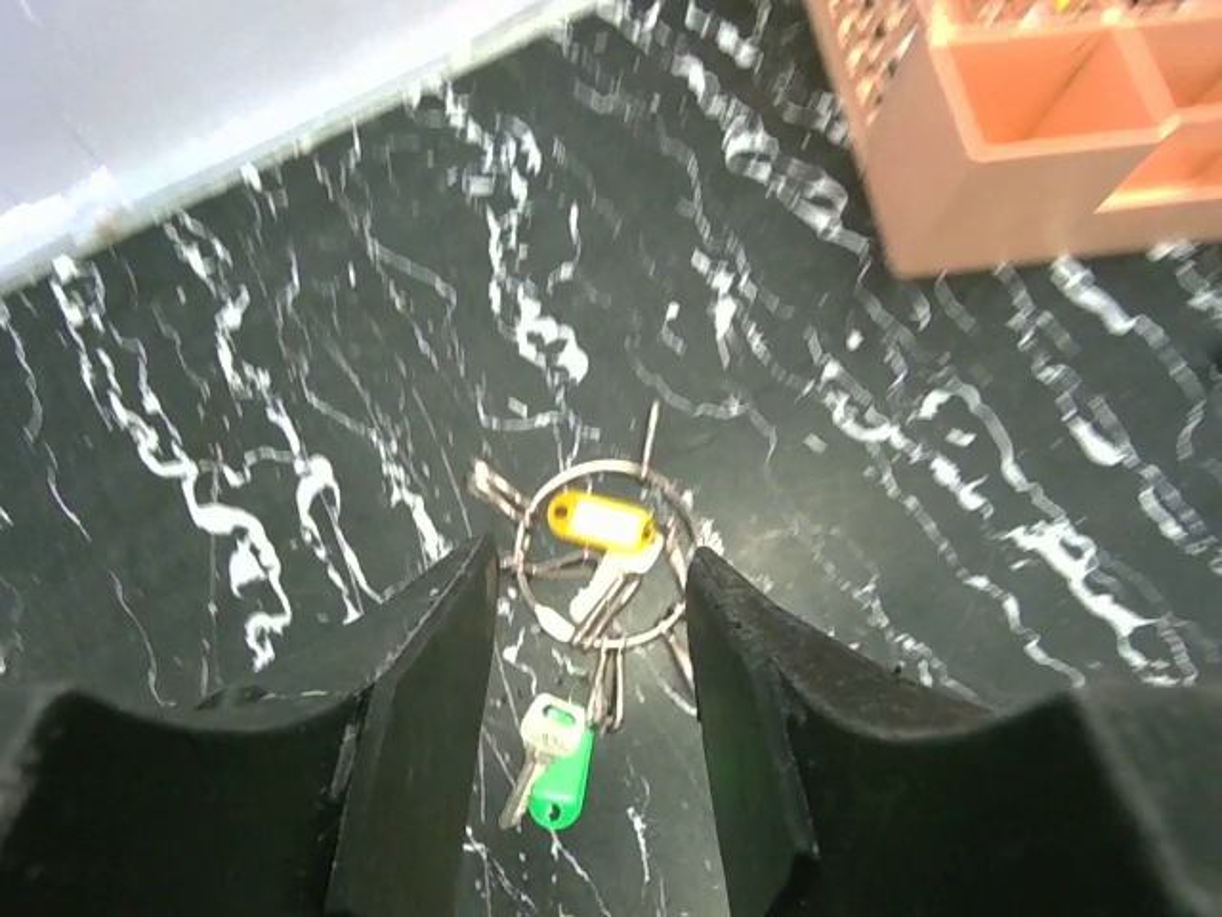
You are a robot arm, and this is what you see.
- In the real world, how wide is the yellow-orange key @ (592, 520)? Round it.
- 2 cm
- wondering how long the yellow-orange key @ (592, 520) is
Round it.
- 5 cm
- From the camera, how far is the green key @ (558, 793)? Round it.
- 30 cm
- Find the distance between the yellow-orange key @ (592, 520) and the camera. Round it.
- 33 cm
